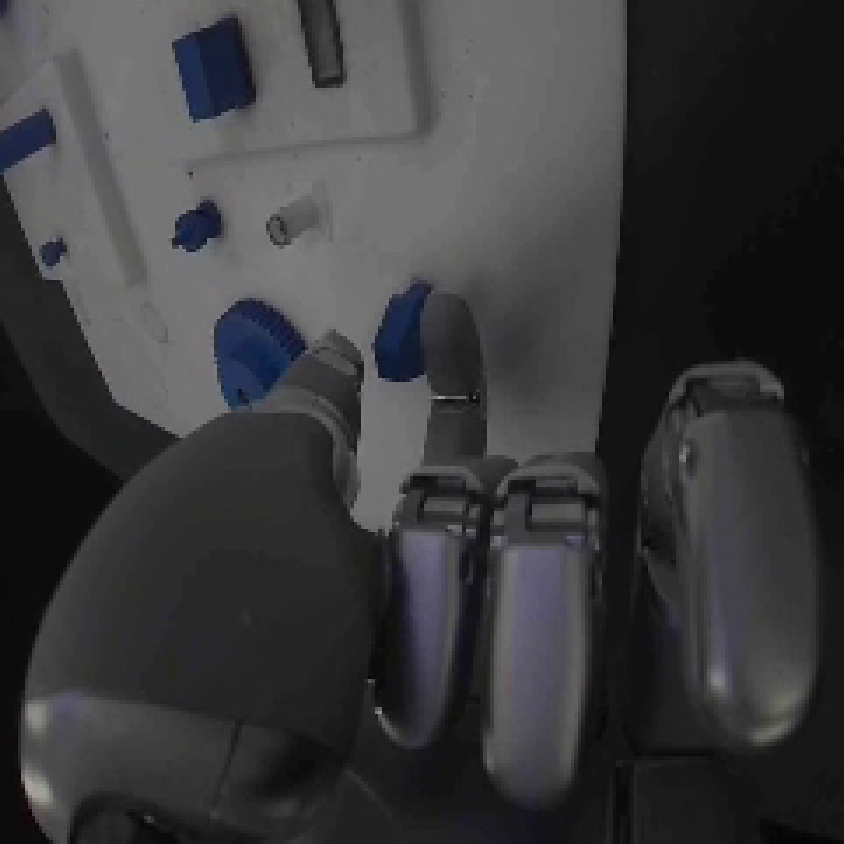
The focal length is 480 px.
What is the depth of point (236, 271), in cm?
20.9
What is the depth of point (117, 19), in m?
0.16
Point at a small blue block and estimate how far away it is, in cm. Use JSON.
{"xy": [215, 68], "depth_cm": 12.6}
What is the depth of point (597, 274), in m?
0.12
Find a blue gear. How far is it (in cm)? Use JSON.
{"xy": [253, 341], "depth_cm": 20.6}
